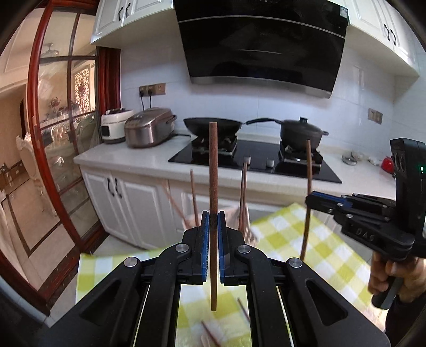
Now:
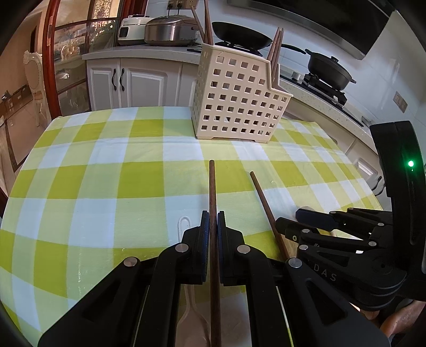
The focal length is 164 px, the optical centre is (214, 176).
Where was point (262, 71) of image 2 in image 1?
hidden
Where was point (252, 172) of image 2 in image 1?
[238, 298]
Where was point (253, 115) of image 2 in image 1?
hidden
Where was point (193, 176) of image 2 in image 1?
[202, 311]
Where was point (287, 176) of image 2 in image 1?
hidden
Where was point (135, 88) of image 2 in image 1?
[132, 196]
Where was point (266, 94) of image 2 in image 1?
hidden
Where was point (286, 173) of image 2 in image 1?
hidden
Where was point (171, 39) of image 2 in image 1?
[151, 141]
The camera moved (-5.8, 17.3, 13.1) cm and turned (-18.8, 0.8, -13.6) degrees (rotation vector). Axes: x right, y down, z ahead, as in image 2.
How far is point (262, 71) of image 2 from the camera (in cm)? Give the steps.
Same point in image 1: hidden, so can't triangulate
Depth by eye ~ 18.5 cm
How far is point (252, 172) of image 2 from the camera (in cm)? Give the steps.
Same point in image 1: (238, 298)
Lens distortion: too large to triangulate
Depth by eye ~ 22.9 cm
